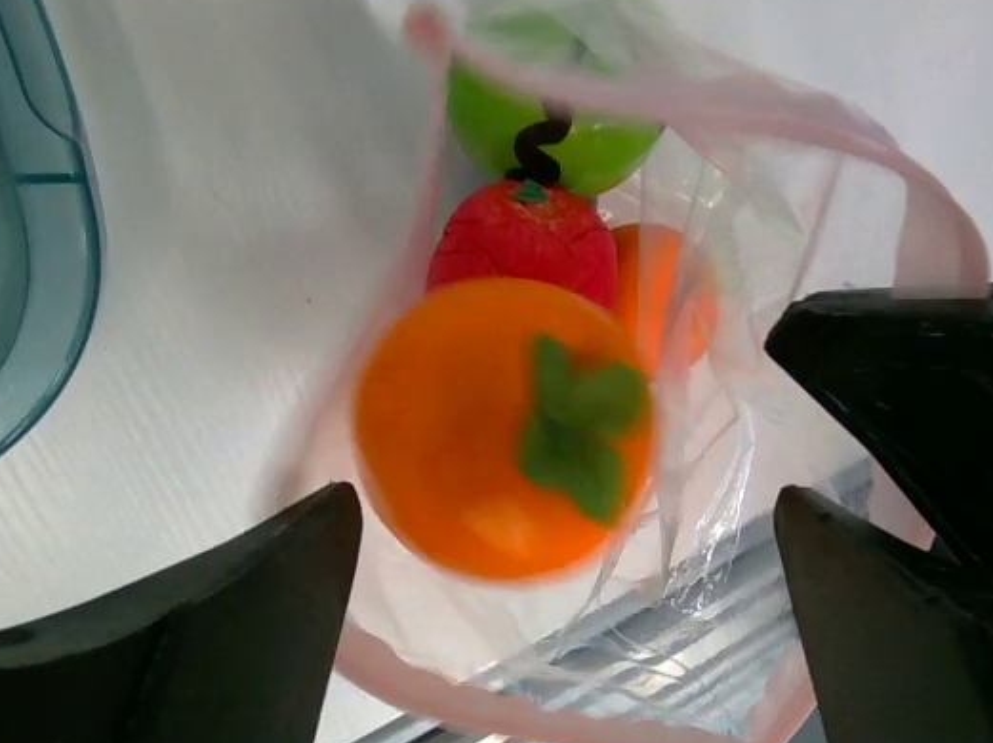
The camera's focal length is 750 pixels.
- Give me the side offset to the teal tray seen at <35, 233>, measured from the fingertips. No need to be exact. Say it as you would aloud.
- Fifteen centimetres to the left
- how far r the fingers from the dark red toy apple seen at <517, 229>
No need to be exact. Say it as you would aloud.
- Twelve centimetres
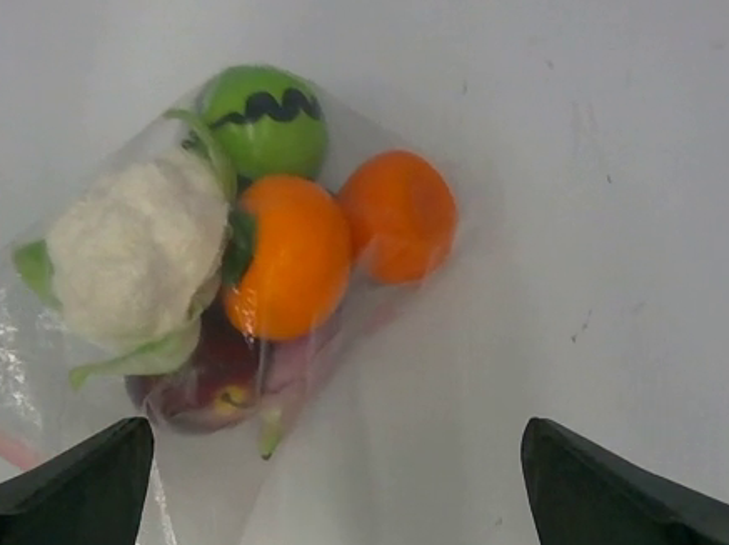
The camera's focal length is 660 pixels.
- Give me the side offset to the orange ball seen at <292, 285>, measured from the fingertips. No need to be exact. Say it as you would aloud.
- Two centimetres to the left
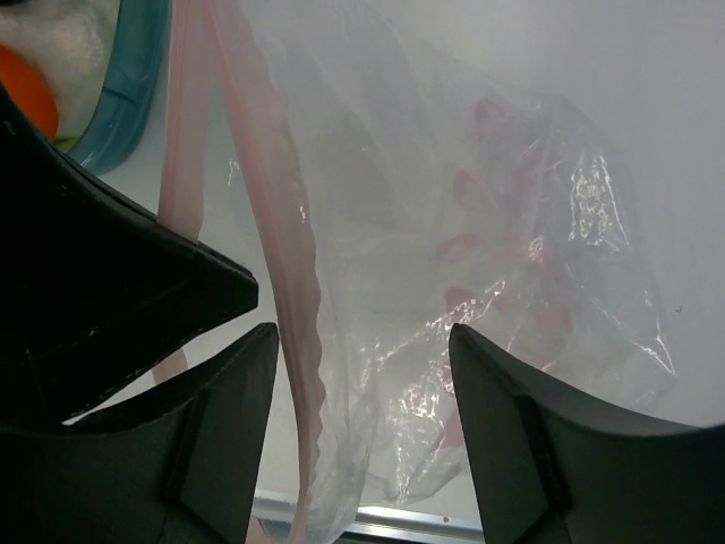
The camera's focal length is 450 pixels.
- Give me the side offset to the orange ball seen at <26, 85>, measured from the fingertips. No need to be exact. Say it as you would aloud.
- Twenty centimetres to the left
